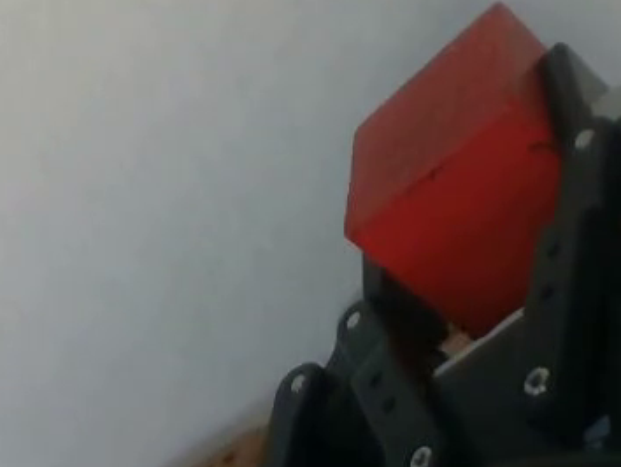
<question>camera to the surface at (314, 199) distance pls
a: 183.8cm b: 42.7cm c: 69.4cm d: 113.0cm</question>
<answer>b</answer>
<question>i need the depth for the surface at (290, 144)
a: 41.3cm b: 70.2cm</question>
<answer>a</answer>
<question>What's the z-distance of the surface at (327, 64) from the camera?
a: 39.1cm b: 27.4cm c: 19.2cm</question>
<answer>a</answer>
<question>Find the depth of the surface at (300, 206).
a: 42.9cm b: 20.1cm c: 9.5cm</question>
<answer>a</answer>
